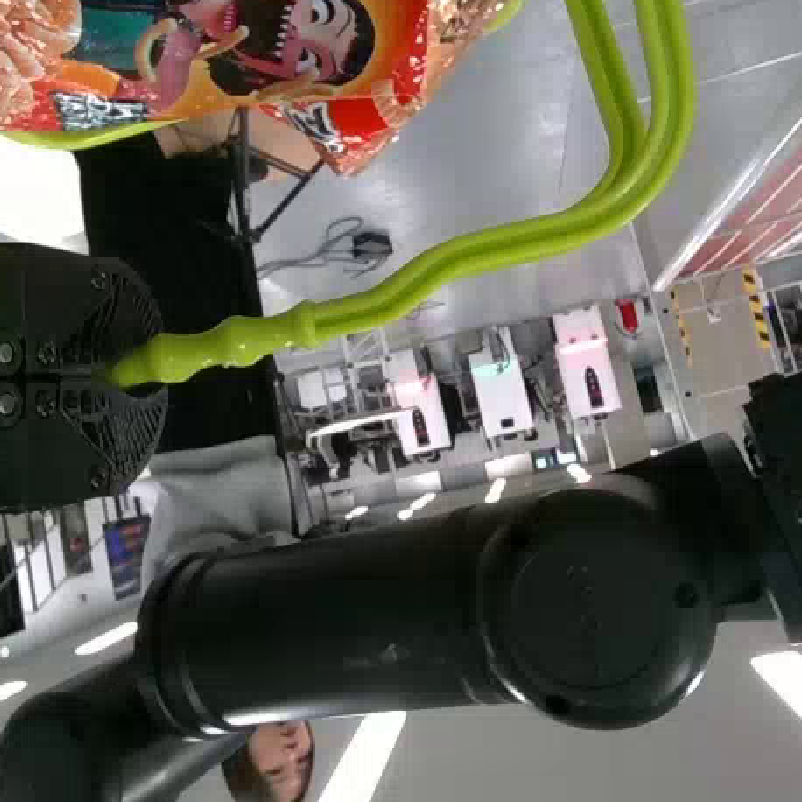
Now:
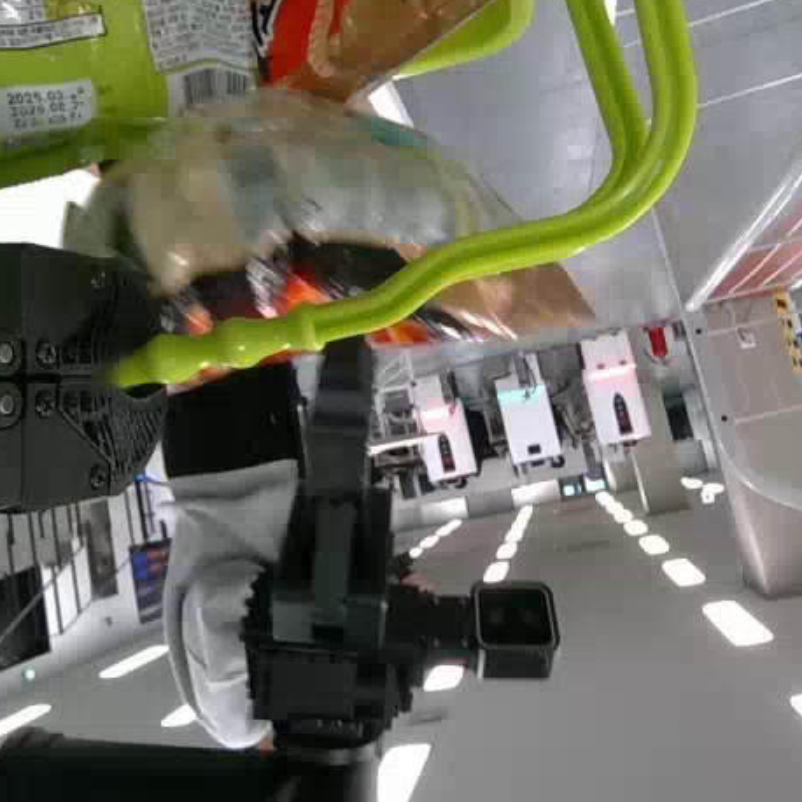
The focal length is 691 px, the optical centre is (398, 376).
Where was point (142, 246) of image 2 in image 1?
moved
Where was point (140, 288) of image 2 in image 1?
moved
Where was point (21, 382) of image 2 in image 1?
on the gripper
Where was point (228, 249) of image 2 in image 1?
moved
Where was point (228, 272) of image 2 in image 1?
moved
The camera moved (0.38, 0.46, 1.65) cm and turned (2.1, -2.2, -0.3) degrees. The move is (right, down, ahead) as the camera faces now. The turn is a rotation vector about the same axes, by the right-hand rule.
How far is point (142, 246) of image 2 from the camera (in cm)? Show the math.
Same point in image 1: it moved, so can't triangulate
Depth ≈ 18.3 cm
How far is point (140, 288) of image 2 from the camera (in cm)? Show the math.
Same point in image 1: it moved, so can't triangulate
Depth ≈ 18.2 cm
